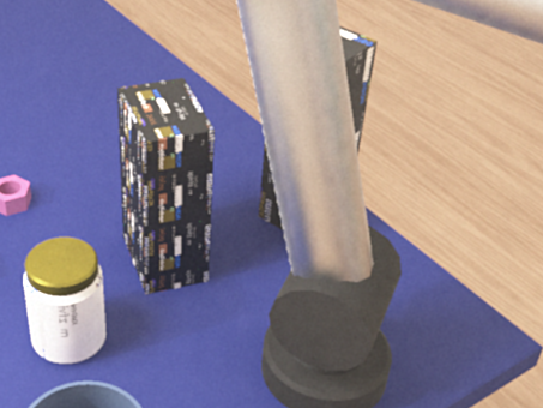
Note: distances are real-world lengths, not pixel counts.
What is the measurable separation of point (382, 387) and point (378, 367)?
0.02 meters

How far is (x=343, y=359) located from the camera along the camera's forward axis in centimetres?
71.7

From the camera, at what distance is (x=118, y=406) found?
65.7 cm

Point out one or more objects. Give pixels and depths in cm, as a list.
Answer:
- jar (65,299): 73.4 cm
- nut (10,195): 95.7 cm

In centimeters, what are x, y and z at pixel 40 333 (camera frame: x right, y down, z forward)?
(-19.9, 11.1, 76.2)

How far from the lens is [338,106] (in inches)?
24.50

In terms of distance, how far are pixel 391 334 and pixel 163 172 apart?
0.26 m

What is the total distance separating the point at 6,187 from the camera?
94.9cm

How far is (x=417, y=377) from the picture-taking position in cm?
80.9

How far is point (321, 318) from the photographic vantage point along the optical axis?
0.70m

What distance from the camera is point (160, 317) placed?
0.84 meters

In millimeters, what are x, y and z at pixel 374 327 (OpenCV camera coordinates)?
(79, 94, 700)

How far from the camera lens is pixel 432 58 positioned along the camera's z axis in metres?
2.87

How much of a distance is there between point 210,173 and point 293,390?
0.20 m
